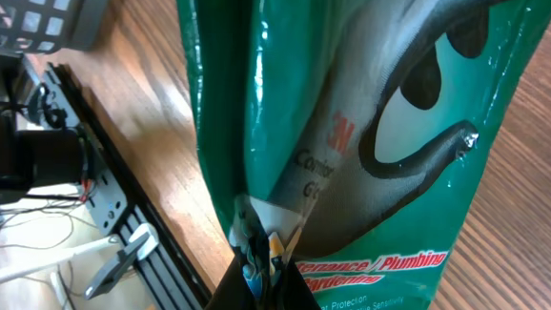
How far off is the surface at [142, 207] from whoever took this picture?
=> 32.6 centimeters
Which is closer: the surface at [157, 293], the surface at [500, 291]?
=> the surface at [500, 291]
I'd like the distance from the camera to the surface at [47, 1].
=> 30.1 centimeters
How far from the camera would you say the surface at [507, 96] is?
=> 17.7 centimeters
